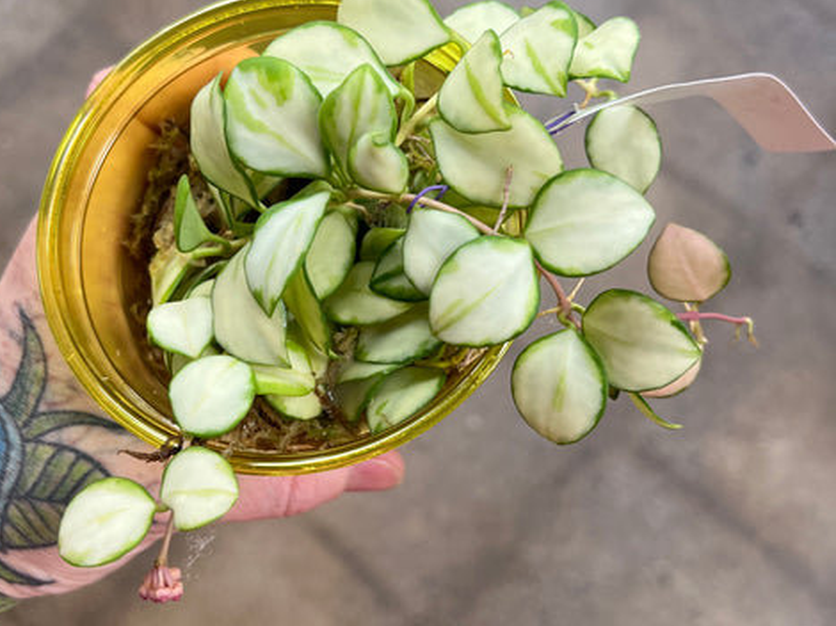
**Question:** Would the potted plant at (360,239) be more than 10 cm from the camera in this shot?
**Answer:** Yes.

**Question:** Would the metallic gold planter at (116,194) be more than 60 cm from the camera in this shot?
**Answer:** No.

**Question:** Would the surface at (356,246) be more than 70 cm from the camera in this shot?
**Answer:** No.

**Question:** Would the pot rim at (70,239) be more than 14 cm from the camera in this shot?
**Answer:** Yes.

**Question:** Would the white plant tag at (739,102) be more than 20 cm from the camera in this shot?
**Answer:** Yes.

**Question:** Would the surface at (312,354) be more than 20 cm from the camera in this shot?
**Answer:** Yes.

